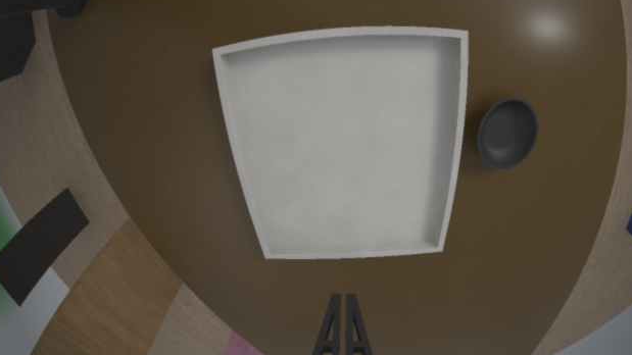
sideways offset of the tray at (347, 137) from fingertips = right: 0.002 meters
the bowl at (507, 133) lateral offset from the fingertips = right: 0.179 meters
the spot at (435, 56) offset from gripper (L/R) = right: 0.083 meters
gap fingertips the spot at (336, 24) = 0.213 meters
